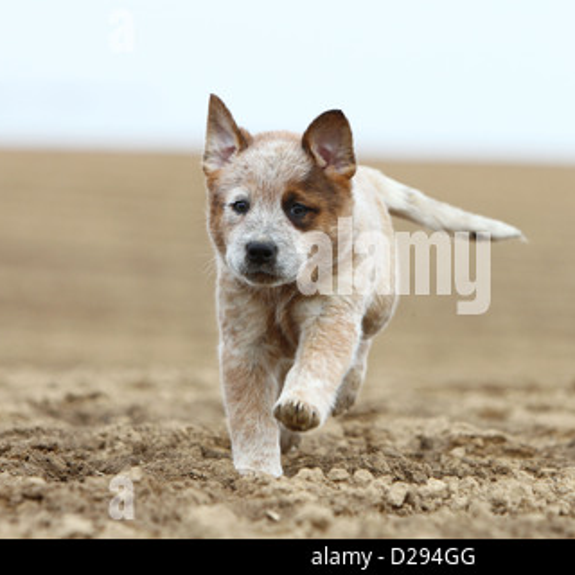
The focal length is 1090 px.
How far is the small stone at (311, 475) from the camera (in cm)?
525.4
